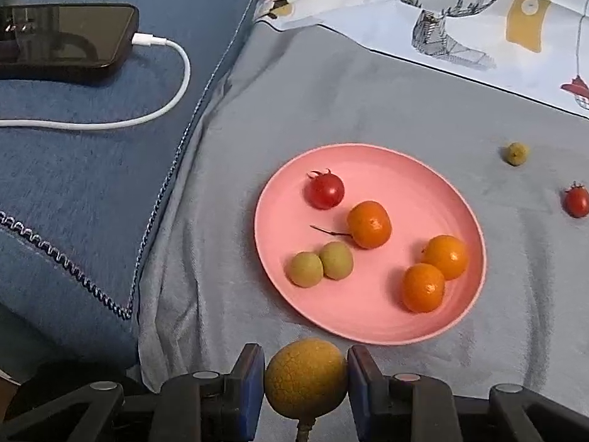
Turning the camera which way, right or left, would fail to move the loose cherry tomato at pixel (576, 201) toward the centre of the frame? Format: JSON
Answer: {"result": "left"}
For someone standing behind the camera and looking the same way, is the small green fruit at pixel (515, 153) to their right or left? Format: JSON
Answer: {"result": "right"}
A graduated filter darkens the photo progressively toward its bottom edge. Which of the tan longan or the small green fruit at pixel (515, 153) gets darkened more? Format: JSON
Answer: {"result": "the tan longan"}
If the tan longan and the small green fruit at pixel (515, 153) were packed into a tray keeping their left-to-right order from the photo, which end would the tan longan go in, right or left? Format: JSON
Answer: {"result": "left"}
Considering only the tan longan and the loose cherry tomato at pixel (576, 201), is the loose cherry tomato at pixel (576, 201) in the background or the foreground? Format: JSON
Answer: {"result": "the background"}
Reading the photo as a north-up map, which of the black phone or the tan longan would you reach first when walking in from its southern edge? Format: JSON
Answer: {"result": "the tan longan"}
